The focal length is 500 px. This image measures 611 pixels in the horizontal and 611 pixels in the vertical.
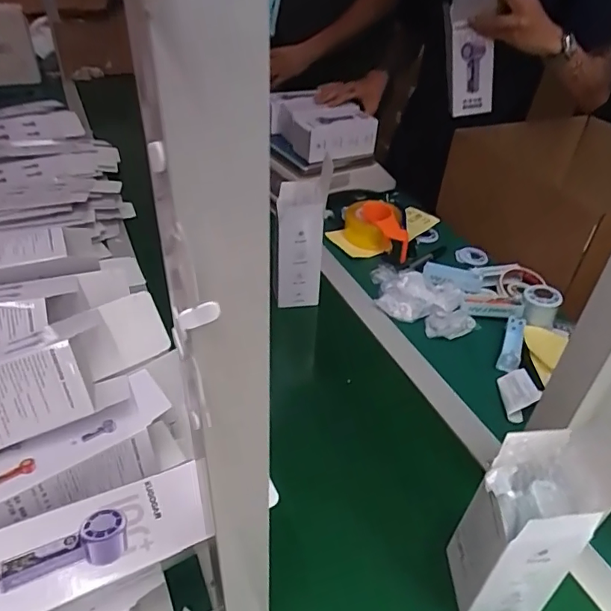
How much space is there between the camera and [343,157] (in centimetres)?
104.2

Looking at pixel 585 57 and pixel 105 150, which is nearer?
pixel 585 57

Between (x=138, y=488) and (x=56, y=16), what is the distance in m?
1.905

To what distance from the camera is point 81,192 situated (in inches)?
36.97

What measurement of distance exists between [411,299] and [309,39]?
0.885 metres

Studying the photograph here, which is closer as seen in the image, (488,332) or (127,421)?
(127,421)

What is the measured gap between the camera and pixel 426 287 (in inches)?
32.94

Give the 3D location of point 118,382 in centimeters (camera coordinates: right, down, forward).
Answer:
(-19.2, 7.9, 51.4)

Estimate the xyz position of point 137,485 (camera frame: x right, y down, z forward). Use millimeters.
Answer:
(-140, 150, 419)

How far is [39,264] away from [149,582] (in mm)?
349

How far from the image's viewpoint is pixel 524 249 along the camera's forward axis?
4.557ft

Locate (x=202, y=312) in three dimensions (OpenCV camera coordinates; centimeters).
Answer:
(-4.3, 0.3, 20.7)

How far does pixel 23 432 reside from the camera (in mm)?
427

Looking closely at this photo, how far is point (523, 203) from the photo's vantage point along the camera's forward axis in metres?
1.303

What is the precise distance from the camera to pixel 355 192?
1106mm

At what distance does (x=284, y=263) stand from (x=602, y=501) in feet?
1.718

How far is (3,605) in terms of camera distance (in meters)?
0.347

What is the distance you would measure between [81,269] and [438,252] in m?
0.666

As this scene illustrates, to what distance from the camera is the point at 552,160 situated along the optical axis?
3.954ft

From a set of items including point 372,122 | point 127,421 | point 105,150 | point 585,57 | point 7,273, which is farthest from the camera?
point 105,150

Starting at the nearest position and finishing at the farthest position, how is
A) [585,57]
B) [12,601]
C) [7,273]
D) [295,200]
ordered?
1. [12,601]
2. [7,273]
3. [295,200]
4. [585,57]

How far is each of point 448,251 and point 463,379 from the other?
326mm

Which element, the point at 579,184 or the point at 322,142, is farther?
the point at 579,184
